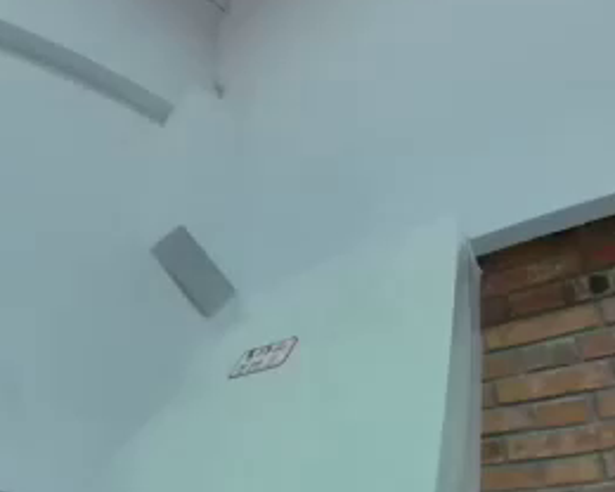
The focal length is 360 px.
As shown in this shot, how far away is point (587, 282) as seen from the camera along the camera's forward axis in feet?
1.98

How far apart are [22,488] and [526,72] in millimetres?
1257

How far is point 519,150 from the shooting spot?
645 millimetres

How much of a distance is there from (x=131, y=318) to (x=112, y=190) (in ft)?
1.13

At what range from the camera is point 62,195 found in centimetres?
80.0

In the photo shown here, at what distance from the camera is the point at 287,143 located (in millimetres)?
1066

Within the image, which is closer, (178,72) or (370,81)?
(370,81)

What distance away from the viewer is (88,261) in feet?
2.55

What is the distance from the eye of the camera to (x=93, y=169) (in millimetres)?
895

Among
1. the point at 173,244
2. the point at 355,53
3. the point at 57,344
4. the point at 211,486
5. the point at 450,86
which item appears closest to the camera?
the point at 211,486

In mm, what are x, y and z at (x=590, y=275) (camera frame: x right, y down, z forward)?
(555, 19, 604)

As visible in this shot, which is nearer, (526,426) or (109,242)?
(526,426)

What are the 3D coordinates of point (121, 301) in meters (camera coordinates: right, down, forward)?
(-0.432, 0.107, 0.793)

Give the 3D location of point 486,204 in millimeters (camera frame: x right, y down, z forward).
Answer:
(325, -91, 644)

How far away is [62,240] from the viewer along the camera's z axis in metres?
0.75

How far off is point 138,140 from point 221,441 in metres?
1.10

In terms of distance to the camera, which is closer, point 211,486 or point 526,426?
point 211,486

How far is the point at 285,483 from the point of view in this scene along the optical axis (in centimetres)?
9.6

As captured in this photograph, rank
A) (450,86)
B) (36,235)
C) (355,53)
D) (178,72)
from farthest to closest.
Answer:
(178,72) → (355,53) → (450,86) → (36,235)

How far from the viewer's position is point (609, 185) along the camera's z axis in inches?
20.47

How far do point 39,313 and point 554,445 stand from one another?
105.6cm

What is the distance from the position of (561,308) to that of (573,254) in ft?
0.39

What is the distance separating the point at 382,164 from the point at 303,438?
0.78 m
